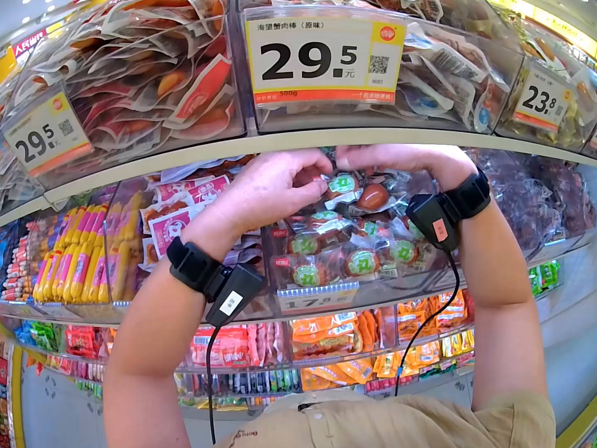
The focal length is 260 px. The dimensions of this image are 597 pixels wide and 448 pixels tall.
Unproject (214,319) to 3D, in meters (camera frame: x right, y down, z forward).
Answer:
(-0.084, 0.094, 0.240)

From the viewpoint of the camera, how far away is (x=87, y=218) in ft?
1.255

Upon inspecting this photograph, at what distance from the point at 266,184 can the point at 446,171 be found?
0.585ft

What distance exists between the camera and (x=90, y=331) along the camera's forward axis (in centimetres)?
49.2

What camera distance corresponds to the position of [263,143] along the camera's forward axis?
0.604ft

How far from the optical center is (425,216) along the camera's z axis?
0.799 ft

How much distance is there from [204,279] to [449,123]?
26.1 centimetres

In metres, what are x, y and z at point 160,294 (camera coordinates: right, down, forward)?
(-0.130, 0.064, 0.217)

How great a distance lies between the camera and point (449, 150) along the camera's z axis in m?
0.224

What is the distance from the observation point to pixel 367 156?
0.875 ft

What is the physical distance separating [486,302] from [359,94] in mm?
265

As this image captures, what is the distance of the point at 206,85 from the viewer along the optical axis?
0.155 m

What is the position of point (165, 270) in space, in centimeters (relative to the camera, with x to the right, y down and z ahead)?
(-12.7, 4.3, 22.5)

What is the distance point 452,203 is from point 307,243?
167 millimetres

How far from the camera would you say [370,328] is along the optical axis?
0.503m

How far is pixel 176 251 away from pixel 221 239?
1.81 inches

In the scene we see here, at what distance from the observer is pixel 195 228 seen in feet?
0.770

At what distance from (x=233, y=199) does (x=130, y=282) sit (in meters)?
0.243
